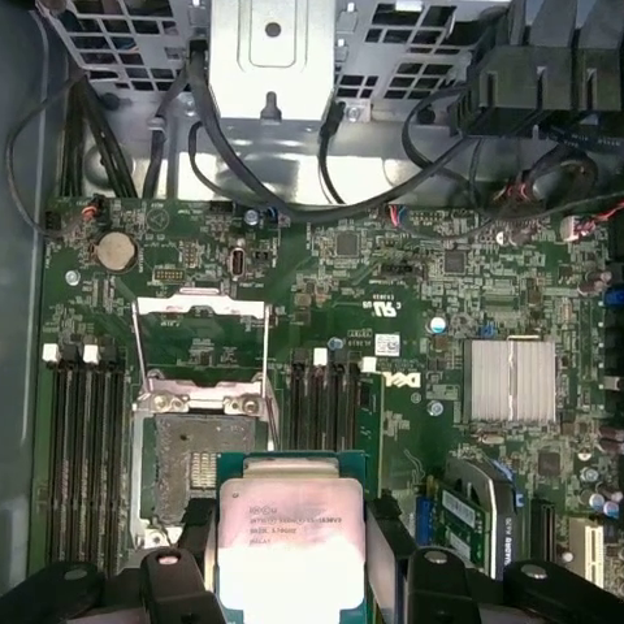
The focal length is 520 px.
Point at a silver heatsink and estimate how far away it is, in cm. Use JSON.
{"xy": [511, 373], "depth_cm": 26.3}
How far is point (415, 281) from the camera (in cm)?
27.6
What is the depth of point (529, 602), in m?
0.10
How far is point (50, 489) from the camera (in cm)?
26.5
